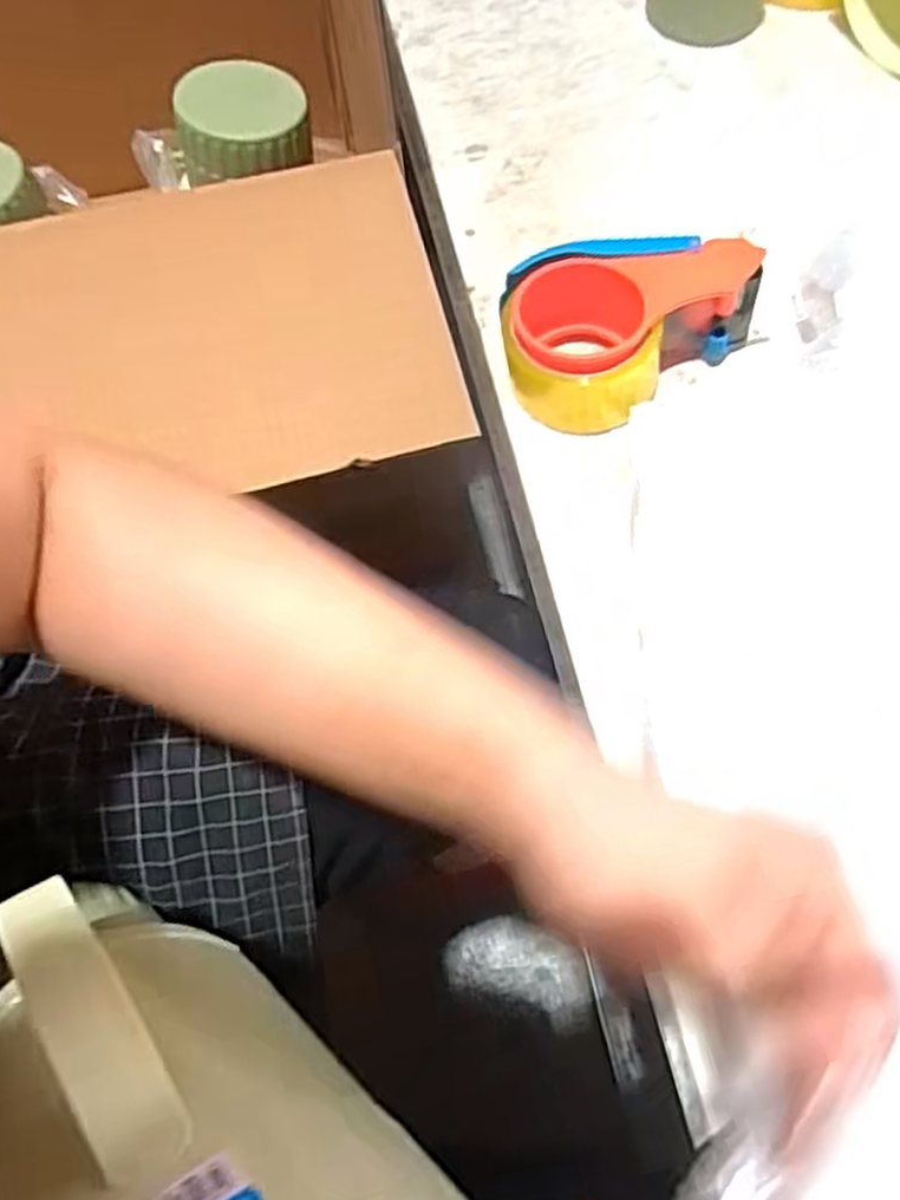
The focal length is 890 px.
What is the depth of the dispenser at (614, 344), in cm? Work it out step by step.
Edge pixels: (499, 310), (739, 310)
Actual size ~ 14.5 cm
Size in the image = 739 - 499 = 240 px
Depth = focal length * actual size / size in the image = 890 * 14.5 / 240 = 53.8 cm
